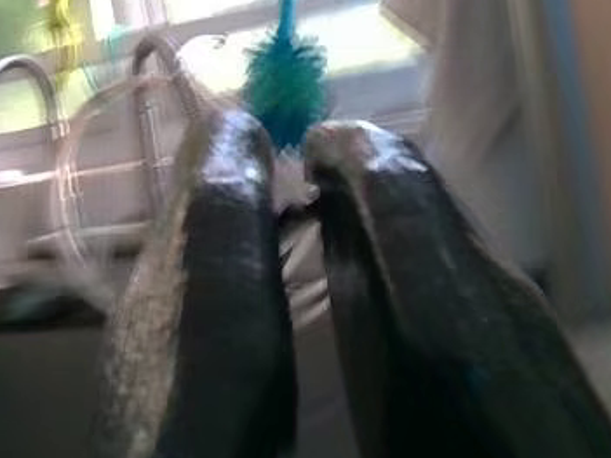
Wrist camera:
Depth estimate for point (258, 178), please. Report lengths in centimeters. About 7.7 centimeters from the camera.
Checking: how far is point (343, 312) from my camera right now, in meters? Somewhere near 0.077 meters.
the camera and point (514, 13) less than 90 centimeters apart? yes
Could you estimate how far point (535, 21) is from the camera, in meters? Its depth is about 0.338 meters.
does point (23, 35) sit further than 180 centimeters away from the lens no
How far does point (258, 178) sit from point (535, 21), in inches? Best guess: 11.9 inches.
